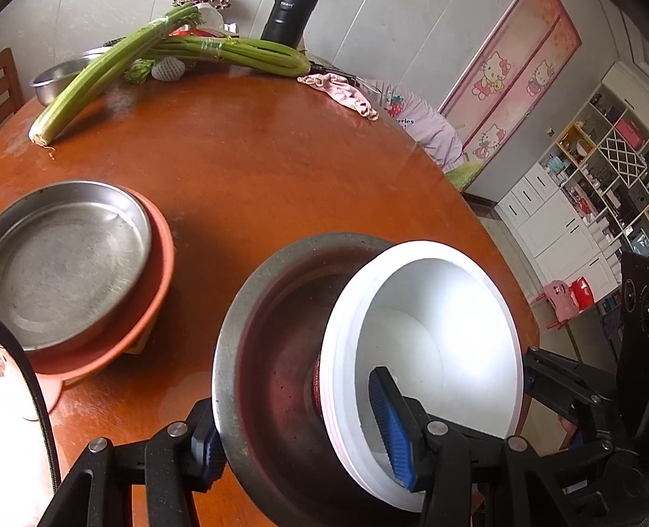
Question: Between the pink cloth @ column 340, row 92 and the point at column 373, row 181, which is at greater depth?
Answer: The pink cloth @ column 340, row 92

Question: how far apart the round wooden table @ column 266, row 171 and the pink cloth @ column 340, row 92
(Unit: millimetres)
Answer: 378 mm

Question: Is the orange plate @ column 146, row 319 farther from the camera than the round wooden table @ column 266, row 171, or is it the other way around?
Answer: The round wooden table

Question: Depth reading at the white bowl @ column 443, row 338? (Unit: millimetres)
Answer: 143 mm

Question: What's the depth to the point at column 352, row 363? (Unit: millimetres)
Answer: 79 mm

Question: What depth does the camera see the point at column 507, row 178 at? (Unit: millimetres)
Answer: 2340 mm

Question: the depth at the point at column 82, row 389? (Unit: millimetres)
Answer: 111 mm

Question: What's farther from the viewpoint: the point at column 97, row 425 or the point at column 547, row 306?
Answer: The point at column 547, row 306

